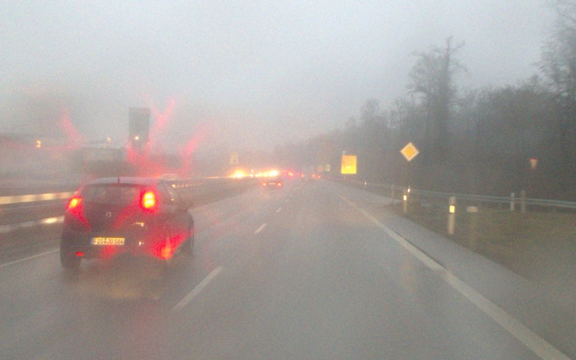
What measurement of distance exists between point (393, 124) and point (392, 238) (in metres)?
4.68

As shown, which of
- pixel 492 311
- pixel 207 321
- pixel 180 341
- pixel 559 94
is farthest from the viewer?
pixel 559 94

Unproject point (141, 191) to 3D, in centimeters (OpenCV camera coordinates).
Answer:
(-207, 15, 1111)

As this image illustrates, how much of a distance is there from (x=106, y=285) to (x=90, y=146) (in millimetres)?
1820

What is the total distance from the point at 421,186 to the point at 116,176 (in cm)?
2338

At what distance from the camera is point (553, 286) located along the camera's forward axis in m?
10.9

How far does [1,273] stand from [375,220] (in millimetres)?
23856

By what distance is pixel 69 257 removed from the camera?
1065 centimetres

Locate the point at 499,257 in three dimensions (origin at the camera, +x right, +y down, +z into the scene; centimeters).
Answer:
(424, 148, 1525)

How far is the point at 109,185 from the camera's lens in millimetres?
10821

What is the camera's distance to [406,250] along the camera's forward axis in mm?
32922

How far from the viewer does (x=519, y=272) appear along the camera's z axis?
41.8 ft

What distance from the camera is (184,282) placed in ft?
36.7

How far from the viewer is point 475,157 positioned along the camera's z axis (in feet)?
106

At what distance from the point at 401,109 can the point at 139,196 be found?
2323 cm

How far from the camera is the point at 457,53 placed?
106 feet

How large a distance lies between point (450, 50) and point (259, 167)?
1460 inches

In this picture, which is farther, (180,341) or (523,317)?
(523,317)

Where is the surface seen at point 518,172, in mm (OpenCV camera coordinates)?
(12575, -389, 41219)

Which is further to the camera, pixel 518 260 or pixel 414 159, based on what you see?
pixel 414 159

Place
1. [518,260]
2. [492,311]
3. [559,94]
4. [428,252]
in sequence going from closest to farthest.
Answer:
[492,311] < [559,94] < [518,260] < [428,252]

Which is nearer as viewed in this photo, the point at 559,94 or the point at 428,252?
the point at 559,94

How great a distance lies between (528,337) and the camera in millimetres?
7404
